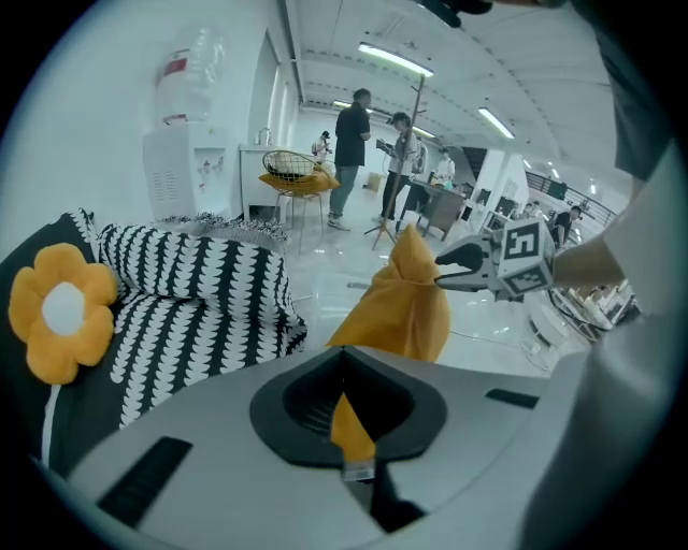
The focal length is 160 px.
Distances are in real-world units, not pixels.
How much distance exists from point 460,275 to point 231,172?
1.817m

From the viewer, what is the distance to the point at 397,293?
27.0 centimetres

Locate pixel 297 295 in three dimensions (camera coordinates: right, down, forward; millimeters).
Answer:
(-299, 169, 1024)

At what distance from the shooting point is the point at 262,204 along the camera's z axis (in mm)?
1648

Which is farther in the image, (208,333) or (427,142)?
(427,142)

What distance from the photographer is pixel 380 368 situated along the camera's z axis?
76mm

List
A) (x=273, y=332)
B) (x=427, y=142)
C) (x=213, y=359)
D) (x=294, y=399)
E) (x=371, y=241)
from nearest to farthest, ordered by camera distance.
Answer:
(x=294, y=399) < (x=213, y=359) < (x=273, y=332) < (x=371, y=241) < (x=427, y=142)

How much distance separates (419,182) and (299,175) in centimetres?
215.7

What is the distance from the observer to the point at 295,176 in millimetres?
1011

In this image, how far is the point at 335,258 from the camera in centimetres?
146.4

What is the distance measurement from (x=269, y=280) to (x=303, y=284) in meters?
0.816

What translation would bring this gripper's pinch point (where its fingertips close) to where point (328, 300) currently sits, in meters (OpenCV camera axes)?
(-0.070, 0.071, 0.548)

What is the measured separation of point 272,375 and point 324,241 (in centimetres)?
166.0

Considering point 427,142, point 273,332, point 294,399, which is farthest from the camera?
point 427,142

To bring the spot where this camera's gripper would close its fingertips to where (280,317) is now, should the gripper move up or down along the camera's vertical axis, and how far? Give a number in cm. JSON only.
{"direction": "down", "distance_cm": 5.5}

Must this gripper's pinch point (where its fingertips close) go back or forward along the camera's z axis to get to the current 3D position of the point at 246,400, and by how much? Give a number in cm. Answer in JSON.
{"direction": "back", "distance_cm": 6.2}

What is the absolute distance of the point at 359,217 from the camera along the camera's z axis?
101.49 inches

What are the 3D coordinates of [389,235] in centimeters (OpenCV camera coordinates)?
(62.4, -46.4, 212.0)

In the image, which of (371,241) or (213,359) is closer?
(213,359)

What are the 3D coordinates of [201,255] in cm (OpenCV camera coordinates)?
(-28.7, -3.0, 26.7)

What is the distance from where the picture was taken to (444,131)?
11.375 ft

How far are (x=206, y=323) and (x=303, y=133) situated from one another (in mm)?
6007

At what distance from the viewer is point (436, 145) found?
412.9 centimetres

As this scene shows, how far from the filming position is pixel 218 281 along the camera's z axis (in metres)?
0.274

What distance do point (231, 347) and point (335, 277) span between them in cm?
51.9

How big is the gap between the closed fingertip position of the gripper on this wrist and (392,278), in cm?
21.0

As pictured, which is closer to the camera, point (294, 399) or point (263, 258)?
point (294, 399)
